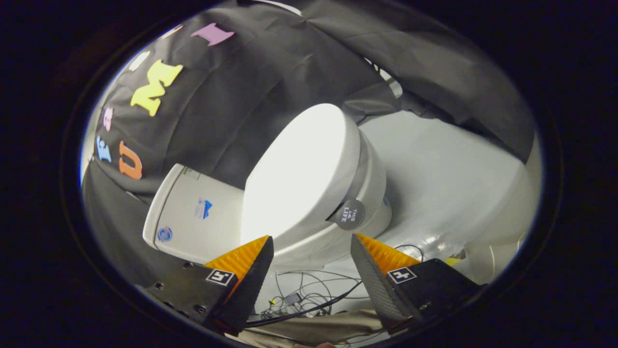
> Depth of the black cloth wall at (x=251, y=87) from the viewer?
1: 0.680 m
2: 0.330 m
1
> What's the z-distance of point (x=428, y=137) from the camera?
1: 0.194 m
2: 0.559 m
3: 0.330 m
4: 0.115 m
2
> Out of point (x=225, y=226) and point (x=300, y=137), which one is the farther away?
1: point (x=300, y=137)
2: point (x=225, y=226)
2
